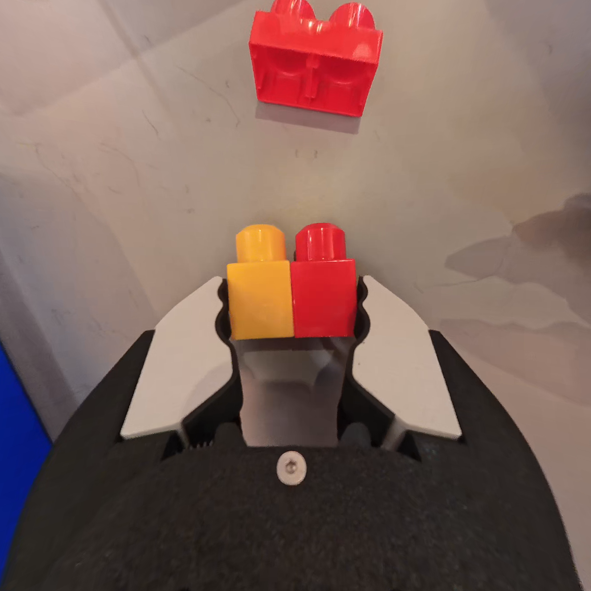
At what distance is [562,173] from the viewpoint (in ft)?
0.489

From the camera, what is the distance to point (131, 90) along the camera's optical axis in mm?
153

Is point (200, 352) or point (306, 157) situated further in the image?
point (306, 157)

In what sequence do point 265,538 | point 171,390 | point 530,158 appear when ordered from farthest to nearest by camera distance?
point 530,158 → point 171,390 → point 265,538

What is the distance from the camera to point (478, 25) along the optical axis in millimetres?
149

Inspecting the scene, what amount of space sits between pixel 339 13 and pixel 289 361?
0.187 m

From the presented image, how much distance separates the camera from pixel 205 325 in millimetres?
91

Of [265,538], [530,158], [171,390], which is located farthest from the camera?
[530,158]

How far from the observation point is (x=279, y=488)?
0.046 m

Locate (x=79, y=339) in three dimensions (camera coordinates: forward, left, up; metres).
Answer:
(0.154, 0.134, -0.027)

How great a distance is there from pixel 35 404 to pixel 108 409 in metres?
0.151

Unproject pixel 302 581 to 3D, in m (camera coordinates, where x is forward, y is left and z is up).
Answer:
(0.037, -0.001, -0.042)

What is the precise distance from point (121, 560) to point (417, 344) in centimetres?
8.5

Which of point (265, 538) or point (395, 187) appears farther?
point (395, 187)

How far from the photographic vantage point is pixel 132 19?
0.500 feet

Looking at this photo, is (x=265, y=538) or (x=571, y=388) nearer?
(x=265, y=538)

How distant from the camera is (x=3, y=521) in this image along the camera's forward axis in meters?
0.117

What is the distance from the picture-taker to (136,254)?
6.05 inches

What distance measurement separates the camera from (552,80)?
149mm

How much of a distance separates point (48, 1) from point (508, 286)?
331 millimetres

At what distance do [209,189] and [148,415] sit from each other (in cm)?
13.3

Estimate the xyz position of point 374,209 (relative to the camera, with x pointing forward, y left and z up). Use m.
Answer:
(0.151, -0.048, 0.053)

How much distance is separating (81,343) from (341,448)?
0.576 feet
